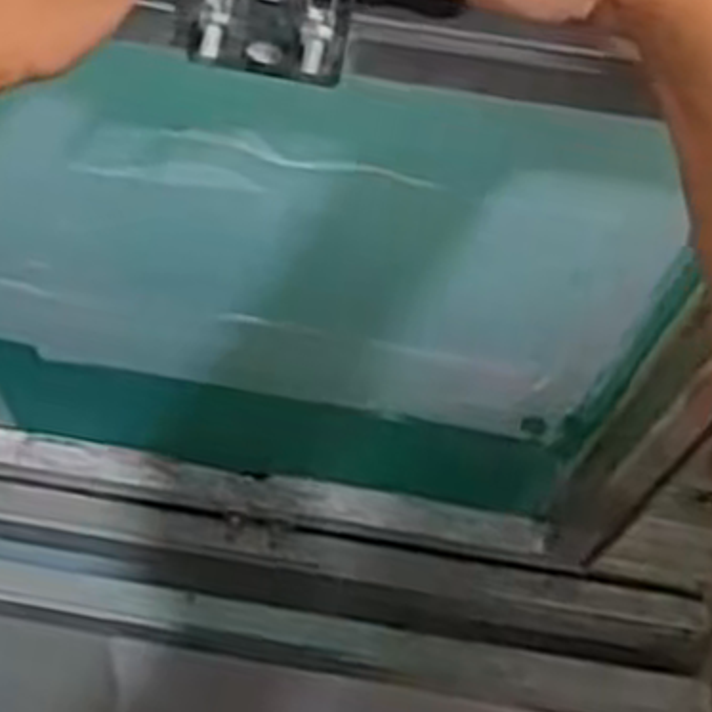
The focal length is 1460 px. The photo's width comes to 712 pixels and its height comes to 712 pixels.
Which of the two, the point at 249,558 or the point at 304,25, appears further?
the point at 249,558

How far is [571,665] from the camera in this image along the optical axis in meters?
1.09

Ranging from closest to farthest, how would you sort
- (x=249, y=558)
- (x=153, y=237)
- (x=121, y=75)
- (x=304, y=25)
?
(x=304, y=25) → (x=121, y=75) → (x=153, y=237) → (x=249, y=558)

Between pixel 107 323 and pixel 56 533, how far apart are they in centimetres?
31.0

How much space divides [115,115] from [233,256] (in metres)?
0.13

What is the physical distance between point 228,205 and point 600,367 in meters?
0.23

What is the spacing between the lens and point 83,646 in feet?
4.66

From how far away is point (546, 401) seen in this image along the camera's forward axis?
79.9 centimetres

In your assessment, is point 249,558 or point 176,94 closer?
point 176,94

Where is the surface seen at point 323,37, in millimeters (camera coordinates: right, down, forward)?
(-10, -97, 436)

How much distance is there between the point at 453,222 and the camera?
0.62m

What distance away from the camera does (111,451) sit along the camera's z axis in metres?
1.04

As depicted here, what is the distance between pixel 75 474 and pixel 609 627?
15.40 inches

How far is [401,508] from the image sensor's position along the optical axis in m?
1.04

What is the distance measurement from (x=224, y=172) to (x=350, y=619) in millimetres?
561

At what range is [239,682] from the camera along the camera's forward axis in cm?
133.9

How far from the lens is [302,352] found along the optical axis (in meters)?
0.80

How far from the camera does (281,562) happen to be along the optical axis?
1065 mm

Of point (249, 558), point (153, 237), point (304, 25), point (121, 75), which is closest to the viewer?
point (304, 25)

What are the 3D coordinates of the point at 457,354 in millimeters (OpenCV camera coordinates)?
(52, -2, 766)

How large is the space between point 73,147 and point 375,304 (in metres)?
0.18

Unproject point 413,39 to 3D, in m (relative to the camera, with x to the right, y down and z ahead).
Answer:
(0.018, -0.099, 0.449)
